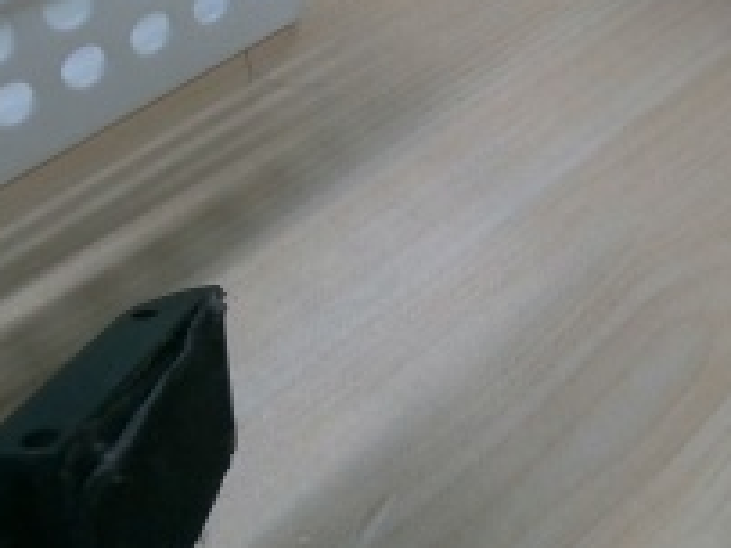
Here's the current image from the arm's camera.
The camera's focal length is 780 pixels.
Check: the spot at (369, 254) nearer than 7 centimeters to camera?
no

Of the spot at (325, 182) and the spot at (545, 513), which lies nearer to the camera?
spot at (545, 513)

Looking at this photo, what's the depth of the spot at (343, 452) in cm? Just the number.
14.4

